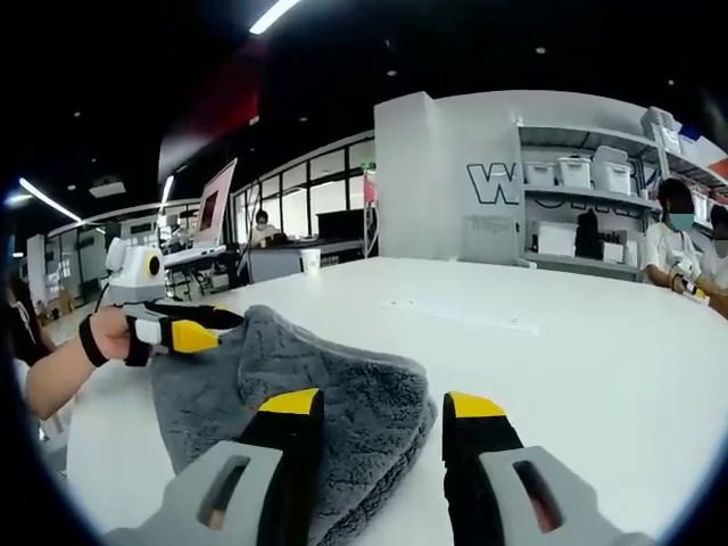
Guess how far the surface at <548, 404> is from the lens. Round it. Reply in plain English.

About 18 cm from the camera.

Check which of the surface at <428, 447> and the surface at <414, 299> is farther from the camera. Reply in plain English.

The surface at <414, 299> lies farther out.

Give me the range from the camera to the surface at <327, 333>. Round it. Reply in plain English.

Roughly 34 cm from the viewpoint.

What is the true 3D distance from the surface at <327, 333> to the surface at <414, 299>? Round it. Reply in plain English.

Somewhere around 24 cm.

